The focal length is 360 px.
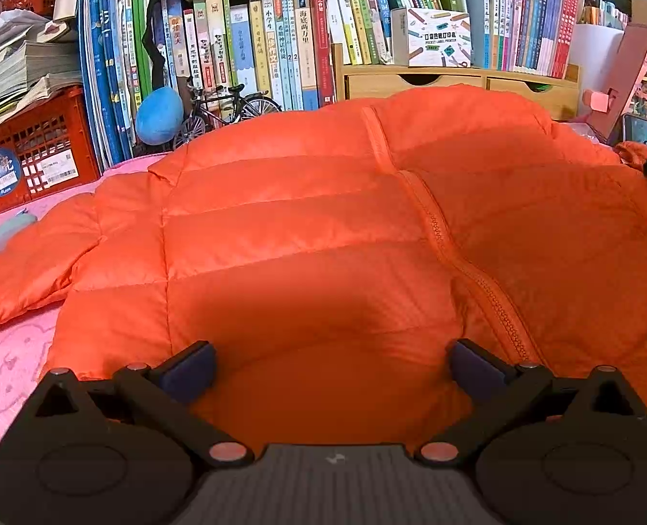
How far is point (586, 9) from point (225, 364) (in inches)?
31.08

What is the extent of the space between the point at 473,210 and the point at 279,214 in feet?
0.37

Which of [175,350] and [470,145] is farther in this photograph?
[470,145]

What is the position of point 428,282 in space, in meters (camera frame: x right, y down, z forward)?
(0.048, 0.009, 0.159)

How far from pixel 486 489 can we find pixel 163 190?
0.25 metres

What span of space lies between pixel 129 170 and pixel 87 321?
345 mm

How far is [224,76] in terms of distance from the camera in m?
0.44

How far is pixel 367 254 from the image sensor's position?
0.566 feet

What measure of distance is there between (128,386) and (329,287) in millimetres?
97

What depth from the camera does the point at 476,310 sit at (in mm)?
148

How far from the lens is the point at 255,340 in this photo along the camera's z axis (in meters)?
0.14

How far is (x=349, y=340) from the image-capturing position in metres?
0.14

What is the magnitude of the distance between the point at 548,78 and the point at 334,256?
611 mm

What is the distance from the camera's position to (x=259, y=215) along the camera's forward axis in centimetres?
20.0

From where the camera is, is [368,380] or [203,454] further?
[368,380]

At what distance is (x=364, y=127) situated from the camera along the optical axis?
288 millimetres

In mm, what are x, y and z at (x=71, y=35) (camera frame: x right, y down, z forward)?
(-355, -312, 332)

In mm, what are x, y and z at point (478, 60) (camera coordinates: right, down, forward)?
(254, -336, 492)

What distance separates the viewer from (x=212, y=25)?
1.300 feet

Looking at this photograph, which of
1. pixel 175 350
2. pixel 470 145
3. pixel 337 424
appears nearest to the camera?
pixel 337 424

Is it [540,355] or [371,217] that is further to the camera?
[371,217]

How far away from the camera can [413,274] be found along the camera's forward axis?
0.16 m

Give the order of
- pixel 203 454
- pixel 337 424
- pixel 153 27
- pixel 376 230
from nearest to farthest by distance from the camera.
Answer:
pixel 203 454, pixel 337 424, pixel 376 230, pixel 153 27
